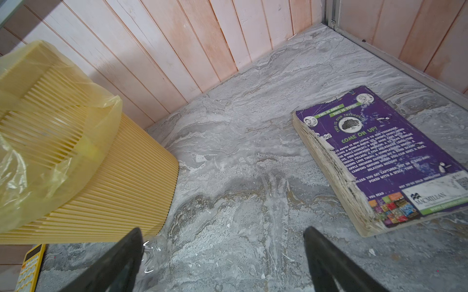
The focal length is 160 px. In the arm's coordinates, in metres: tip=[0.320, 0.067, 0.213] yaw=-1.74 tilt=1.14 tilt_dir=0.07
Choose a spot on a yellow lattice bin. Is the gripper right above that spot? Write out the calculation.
Yellow lattice bin: pixel (104, 189)
Going straight down, the gripper lands at: (283, 253)
Error right in the image ~ -0.214 m
Error up in the image ~ 0.077 m
Image right, in the arm's axes = (cos(yaw), sin(yaw)) = (cos(-1.74), sin(-1.74)) = (-0.168, -0.986)
Image up, in the arm's axes = (-sin(yaw), cos(yaw)) = (0.986, -0.168)
Move = error right * image right + error up * image up = -0.214 * (-0.168, -0.986) + 0.077 * (0.986, -0.168) = (0.112, 0.198) m
Goal = tip + move = (0.320, 0.067) + (0.112, 0.198) = (0.432, 0.265) m
Distance to move = sqrt(0.112**2 + 0.198**2) = 0.227 m
Lined up (within 0.02 m)? 0.227 >= 0.02, so no
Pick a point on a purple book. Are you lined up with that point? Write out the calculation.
Purple book: pixel (412, 180)
Going straight down, the gripper lands at: (283, 253)
Error right in the image ~ 0.169 m
Error up in the image ~ 0.062 m
Image right, in the arm's axes = (cos(yaw), sin(yaw)) = (cos(-1.74), sin(-1.74)) = (-0.168, -0.986)
Image up, in the arm's axes = (-sin(yaw), cos(yaw)) = (0.986, -0.168)
Move = error right * image right + error up * image up = 0.169 * (-0.168, -0.986) + 0.062 * (0.986, -0.168) = (0.033, -0.177) m
Goal = tip + move = (0.320, 0.067) + (0.033, -0.177) = (0.353, -0.110) m
Distance to move = sqrt(0.033**2 + (-0.177)**2) = 0.180 m
Lined up (within 0.02 m)? 0.180 >= 0.02, so no
